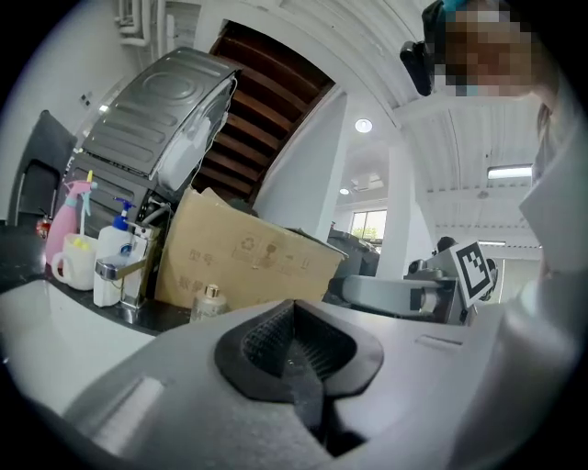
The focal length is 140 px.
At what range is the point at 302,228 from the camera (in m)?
0.880

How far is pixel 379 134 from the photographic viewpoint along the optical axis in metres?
1.309

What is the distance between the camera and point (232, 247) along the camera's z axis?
1.023 ft

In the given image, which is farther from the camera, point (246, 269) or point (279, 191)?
point (279, 191)

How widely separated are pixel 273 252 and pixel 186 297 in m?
0.254

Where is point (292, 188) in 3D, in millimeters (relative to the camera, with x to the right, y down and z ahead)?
(-12, -408, 1230)

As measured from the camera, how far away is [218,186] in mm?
2040

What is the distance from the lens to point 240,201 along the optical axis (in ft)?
3.999

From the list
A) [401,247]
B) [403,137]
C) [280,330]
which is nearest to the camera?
[280,330]

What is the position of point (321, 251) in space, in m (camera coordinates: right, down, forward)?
(0.088, 0.061, 0.438)

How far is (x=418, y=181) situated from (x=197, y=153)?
9.992 ft

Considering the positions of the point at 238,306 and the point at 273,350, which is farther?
the point at 238,306

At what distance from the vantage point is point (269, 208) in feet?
5.176

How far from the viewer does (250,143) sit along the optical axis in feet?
5.213

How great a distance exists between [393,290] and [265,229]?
295 millimetres

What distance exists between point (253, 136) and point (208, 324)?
188.7cm

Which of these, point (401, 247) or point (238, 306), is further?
point (401, 247)

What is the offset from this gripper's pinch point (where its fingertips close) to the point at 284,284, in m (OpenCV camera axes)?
(-0.036, 0.097, 0.281)

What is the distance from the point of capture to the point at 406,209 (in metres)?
1.102

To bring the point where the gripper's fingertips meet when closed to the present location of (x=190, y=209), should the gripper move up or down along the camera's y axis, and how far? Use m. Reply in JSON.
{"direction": "up", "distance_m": 0.105}

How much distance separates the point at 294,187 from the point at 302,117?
0.933m

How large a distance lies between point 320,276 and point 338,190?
0.609 metres

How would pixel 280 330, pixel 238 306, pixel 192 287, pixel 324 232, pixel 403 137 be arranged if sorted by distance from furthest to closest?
1. pixel 403 137
2. pixel 324 232
3. pixel 238 306
4. pixel 192 287
5. pixel 280 330

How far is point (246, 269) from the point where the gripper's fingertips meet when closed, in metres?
0.260

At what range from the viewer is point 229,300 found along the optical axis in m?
0.323

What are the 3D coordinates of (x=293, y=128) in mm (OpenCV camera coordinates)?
(-5, -1255, 1431)

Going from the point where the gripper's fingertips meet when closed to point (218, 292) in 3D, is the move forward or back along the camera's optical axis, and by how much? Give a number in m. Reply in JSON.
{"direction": "forward", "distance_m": 0.146}
